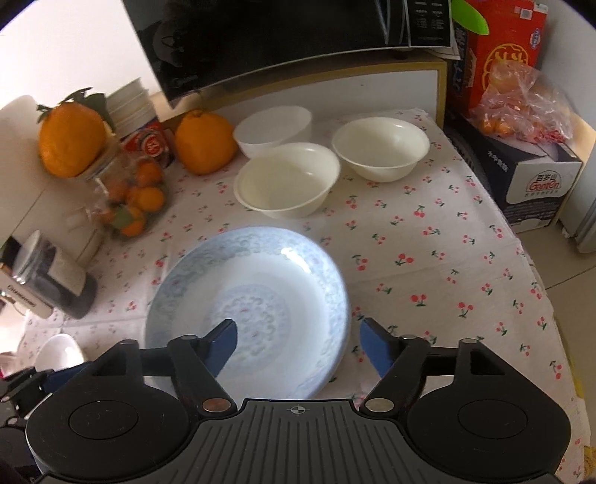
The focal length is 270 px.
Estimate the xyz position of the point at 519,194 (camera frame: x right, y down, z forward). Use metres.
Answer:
(0.460, -0.129, 0.434)

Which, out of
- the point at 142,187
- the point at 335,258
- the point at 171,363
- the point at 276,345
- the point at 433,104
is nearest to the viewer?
the point at 171,363

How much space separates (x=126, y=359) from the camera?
0.070 meters

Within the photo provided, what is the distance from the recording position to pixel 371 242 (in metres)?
0.260

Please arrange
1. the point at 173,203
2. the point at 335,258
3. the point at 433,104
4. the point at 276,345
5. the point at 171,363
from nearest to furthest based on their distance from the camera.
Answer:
the point at 171,363, the point at 276,345, the point at 335,258, the point at 173,203, the point at 433,104

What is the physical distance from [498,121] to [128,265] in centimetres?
68.5

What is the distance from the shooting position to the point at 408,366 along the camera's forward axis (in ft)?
0.239

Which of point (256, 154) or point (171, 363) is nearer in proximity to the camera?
point (171, 363)

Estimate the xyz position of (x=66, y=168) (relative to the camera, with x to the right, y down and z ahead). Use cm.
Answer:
(-27.1, -10.4, 22.8)

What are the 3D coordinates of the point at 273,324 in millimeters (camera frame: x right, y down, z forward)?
(-20, 55, 223)

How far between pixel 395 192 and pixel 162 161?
34.6 cm

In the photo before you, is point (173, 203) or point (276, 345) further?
point (173, 203)

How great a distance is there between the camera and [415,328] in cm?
20.4

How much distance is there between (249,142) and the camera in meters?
0.348

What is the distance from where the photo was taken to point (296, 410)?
2.17 inches

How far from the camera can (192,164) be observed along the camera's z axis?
0.358 meters

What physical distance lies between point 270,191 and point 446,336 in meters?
0.242

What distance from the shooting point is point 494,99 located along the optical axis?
1.330 ft

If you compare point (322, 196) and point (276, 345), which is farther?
point (322, 196)

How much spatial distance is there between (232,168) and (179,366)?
1.152ft

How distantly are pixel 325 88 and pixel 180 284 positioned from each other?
0.358 metres

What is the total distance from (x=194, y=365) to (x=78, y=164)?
1.028ft

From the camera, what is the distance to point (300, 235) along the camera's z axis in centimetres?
23.3
